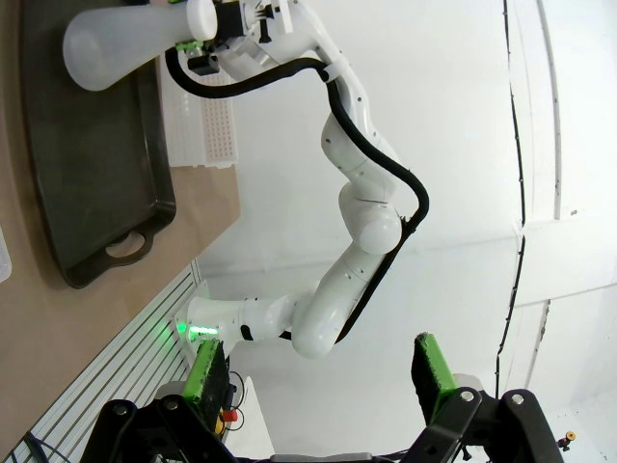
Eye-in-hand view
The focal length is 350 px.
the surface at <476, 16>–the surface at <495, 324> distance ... 1.7 metres.
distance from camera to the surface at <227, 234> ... 1.7 metres.
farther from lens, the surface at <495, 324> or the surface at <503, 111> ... The surface at <495, 324>.
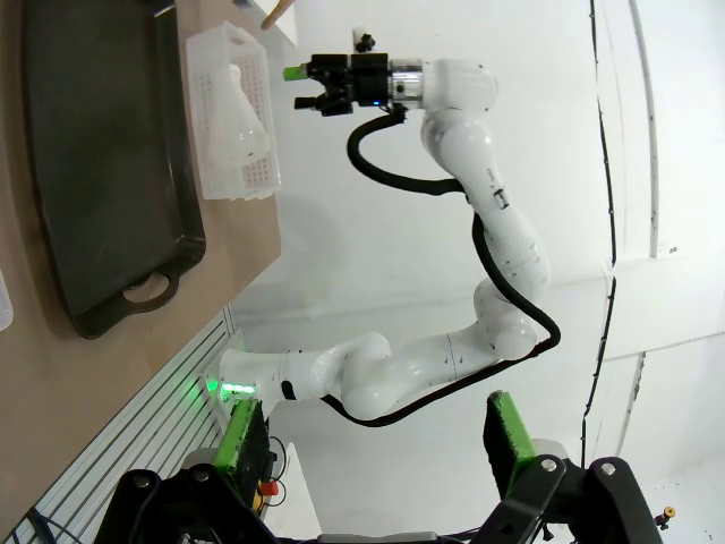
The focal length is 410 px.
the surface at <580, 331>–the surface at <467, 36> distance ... 1.5 metres.
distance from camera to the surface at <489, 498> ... 2.1 metres.
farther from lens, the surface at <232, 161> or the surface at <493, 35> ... The surface at <493, 35>.
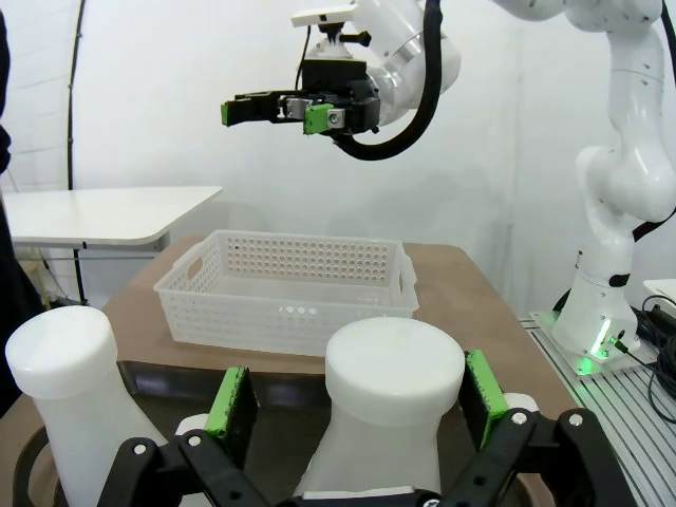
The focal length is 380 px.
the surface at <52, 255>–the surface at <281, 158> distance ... 1.3 metres.
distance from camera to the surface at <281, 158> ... 1.4 metres.
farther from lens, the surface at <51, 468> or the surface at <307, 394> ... The surface at <307, 394>.
